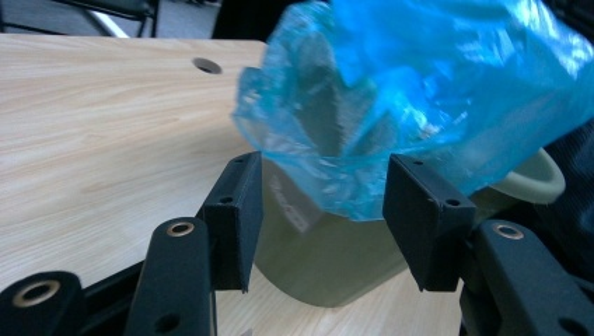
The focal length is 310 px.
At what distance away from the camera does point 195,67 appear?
49.3 centimetres

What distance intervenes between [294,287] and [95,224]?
17.2cm

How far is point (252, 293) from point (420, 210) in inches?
8.52

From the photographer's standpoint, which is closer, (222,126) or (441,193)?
(441,193)

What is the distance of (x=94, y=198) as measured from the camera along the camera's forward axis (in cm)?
25.7

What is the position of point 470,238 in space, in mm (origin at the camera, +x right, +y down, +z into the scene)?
(41, 17, 72)

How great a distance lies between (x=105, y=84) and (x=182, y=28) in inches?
75.03

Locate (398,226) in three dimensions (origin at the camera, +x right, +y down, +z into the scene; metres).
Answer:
(0.031, 0.018, 0.094)

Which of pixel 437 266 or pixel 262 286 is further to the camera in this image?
pixel 262 286

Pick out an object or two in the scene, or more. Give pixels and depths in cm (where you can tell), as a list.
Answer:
- bag [434,77]
- bin [329,266]: 24.1 cm

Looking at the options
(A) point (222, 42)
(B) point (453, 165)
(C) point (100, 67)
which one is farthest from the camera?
(A) point (222, 42)

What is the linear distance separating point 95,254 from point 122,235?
0.023 meters

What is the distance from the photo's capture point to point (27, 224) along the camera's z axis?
0.220 m

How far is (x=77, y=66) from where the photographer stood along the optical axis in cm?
36.7

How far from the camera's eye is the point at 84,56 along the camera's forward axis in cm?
38.6

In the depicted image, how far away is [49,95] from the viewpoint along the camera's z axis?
1.032 feet

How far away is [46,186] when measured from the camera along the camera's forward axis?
0.807 ft

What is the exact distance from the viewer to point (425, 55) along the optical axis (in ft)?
0.493
